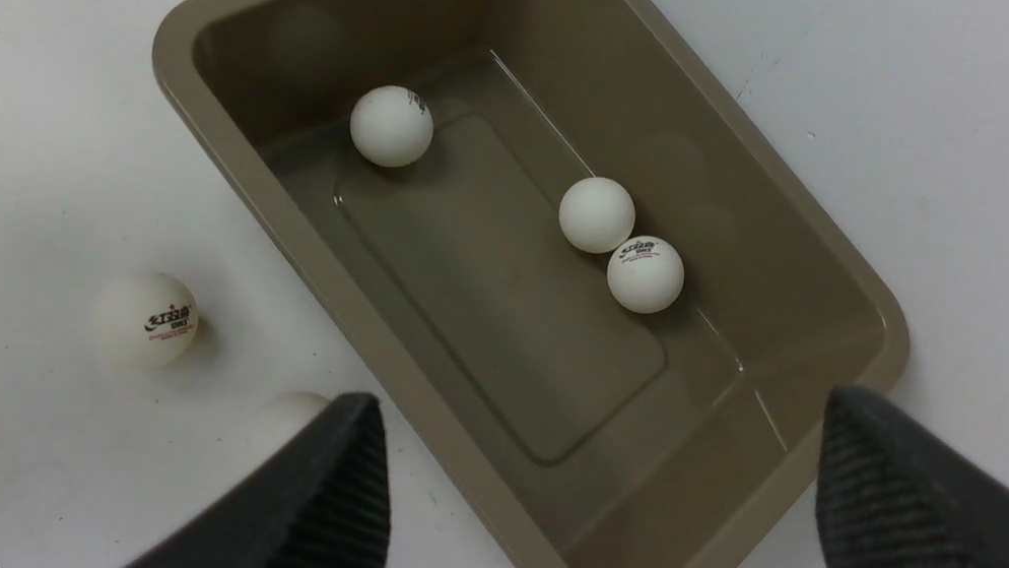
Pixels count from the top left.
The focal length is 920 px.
**how wide the white table tennis ball at (391, 124) is? I need it in millimeters. Leave out the unit.**
39

**The white table tennis ball at (391, 124) — depth? I need it in millimeters. Leave out the unit.**
443

